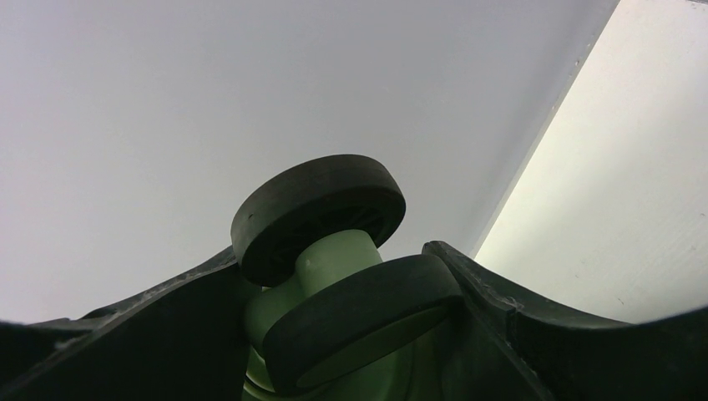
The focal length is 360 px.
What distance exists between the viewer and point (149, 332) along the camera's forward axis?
2.43 inches

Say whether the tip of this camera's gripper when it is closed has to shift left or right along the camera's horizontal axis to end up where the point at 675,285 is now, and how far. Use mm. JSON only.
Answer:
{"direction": "right", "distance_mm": 202}

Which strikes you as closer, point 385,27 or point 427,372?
point 427,372

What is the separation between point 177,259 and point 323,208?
0.520 meters

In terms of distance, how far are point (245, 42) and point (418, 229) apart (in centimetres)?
32.3

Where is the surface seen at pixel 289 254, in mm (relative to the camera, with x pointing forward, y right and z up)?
(103, -17, -15)

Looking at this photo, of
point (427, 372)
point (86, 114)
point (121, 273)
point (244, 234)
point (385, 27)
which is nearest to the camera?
point (244, 234)

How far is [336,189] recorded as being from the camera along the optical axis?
9.3 centimetres

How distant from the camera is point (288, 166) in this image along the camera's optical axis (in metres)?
0.448

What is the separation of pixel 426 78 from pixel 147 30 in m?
0.283

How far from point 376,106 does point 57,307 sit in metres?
0.608

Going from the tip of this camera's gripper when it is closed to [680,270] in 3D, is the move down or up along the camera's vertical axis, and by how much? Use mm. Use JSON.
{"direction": "down", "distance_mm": 25}

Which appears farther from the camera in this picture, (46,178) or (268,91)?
(46,178)

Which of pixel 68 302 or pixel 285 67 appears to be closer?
pixel 285 67

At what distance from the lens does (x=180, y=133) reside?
1.369ft

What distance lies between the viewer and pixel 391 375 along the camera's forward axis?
0.375 feet

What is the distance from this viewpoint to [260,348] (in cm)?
10.7

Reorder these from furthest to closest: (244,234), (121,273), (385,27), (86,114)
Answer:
(121,273) > (86,114) > (385,27) > (244,234)

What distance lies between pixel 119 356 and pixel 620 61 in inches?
14.62

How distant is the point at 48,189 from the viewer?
0.448m

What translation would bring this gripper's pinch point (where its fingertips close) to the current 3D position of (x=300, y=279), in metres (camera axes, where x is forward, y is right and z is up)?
(-0.045, -0.012, -0.005)

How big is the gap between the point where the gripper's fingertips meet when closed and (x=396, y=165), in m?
0.312

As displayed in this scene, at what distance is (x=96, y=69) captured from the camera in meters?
0.369

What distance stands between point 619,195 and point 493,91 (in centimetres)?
17.4

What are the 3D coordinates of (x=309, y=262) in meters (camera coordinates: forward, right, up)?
(0.101, -0.012, -0.017)

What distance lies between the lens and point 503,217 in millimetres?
430

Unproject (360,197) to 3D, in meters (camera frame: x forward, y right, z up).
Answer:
(0.098, 0.002, 0.001)
